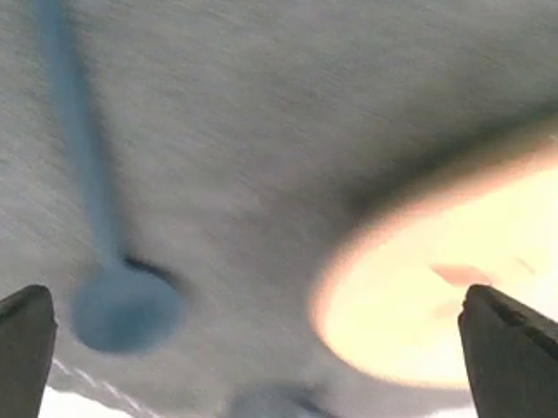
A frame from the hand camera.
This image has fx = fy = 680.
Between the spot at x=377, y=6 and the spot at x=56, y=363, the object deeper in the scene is the spot at x=56, y=363.
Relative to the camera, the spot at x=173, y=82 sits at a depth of 174 mm.
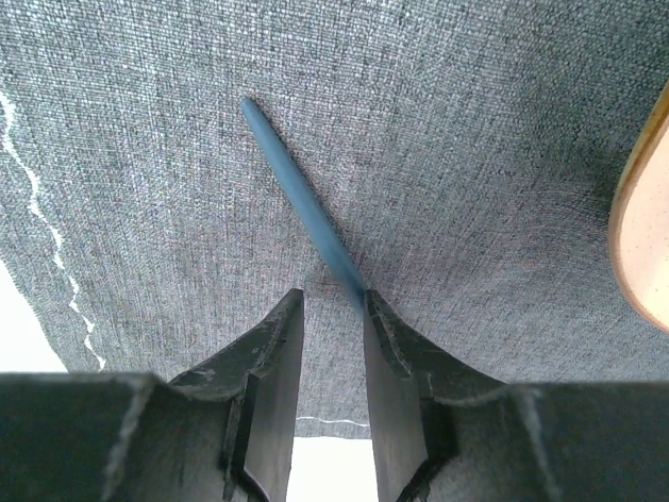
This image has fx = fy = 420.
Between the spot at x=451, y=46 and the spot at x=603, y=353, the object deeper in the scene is the spot at x=603, y=353.
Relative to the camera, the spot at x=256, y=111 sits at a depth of 110 mm.
